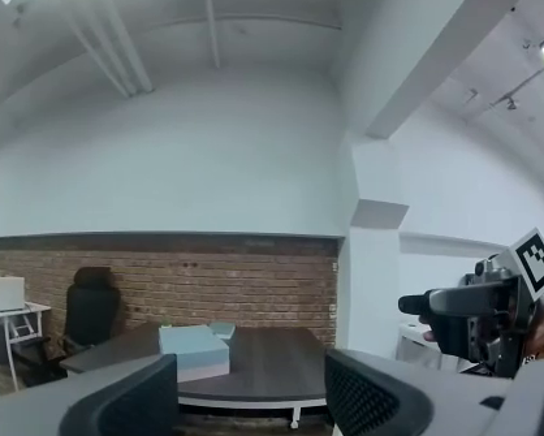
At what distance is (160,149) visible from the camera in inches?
56.27

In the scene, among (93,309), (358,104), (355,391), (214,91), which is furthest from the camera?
(214,91)

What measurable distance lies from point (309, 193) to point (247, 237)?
55.4cm

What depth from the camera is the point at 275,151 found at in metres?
1.51

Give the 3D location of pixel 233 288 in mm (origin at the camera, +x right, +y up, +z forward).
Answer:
(-276, -503, 1329)

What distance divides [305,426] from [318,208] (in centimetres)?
164.3

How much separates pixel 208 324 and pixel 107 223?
1.11 m

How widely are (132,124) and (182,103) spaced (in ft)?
1.59

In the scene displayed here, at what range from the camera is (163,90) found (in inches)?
63.49

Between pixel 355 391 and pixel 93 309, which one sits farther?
pixel 93 309

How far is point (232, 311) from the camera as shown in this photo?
1.28 meters

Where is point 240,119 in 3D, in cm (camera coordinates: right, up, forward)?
(-24.8, 82.0, 157.1)

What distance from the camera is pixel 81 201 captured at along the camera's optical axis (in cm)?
124.6

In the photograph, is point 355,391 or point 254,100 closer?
point 355,391

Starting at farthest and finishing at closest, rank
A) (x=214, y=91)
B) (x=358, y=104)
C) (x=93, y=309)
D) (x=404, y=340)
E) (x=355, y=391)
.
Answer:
(x=214, y=91) → (x=358, y=104) → (x=404, y=340) → (x=93, y=309) → (x=355, y=391)

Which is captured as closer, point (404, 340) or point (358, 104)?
point (404, 340)

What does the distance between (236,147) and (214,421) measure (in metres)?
2.12

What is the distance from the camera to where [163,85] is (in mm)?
1633

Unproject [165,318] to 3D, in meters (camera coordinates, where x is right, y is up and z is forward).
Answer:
(-0.791, -0.725, 1.206)

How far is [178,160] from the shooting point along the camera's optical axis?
141.3 cm

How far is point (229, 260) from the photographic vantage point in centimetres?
138.2

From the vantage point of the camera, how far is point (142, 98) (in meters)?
1.57

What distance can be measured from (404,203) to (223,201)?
1260 millimetres
